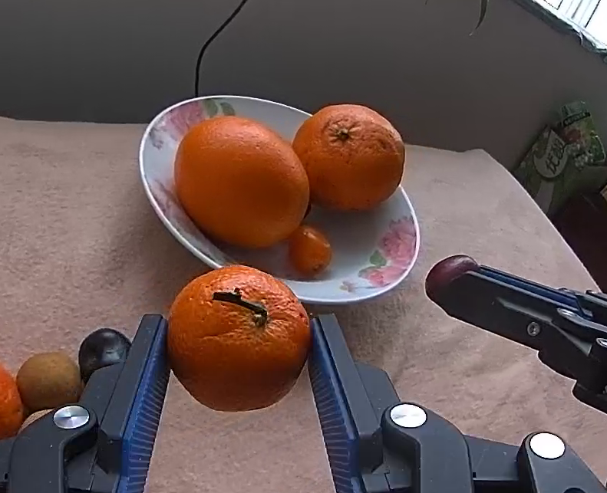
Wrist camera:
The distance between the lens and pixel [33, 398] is 149 mm.
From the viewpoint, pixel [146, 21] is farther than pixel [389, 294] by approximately 89 mm.
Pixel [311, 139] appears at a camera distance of 280 mm.
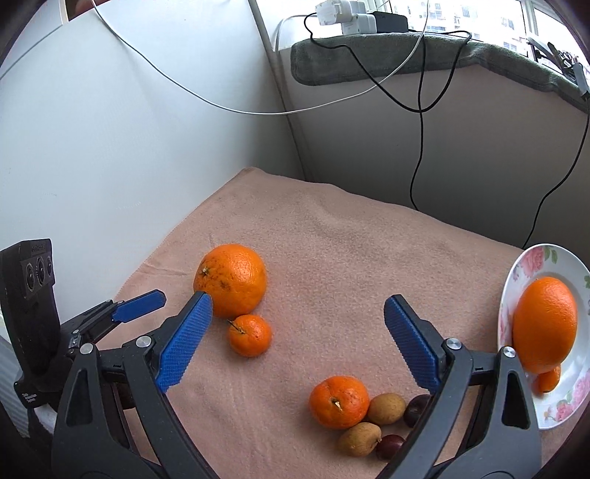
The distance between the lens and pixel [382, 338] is 158 mm.
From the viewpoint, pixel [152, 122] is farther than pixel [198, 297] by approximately 132 mm.
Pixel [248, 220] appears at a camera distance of 293 mm.
